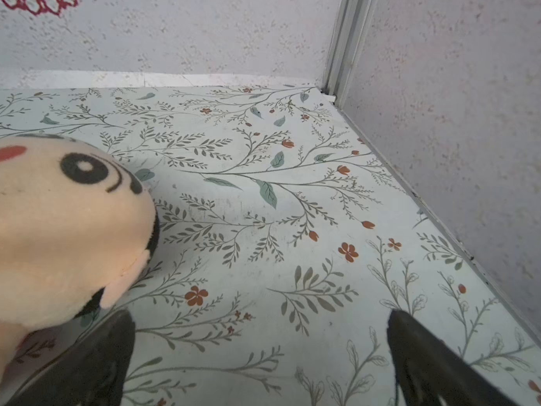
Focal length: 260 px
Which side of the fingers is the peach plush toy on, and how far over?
left 10.7cm

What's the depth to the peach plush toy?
11.9cm

